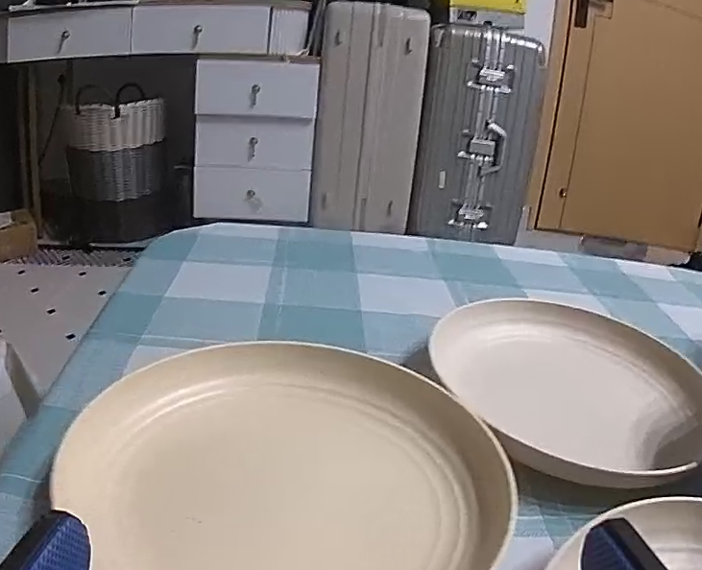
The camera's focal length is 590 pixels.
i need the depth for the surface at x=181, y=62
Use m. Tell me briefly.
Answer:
The surface at x=181, y=62 sits 2.08 meters from the camera.
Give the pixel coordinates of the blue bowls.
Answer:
I can't spot any blue bowls.
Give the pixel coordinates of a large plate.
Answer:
x=279, y=505
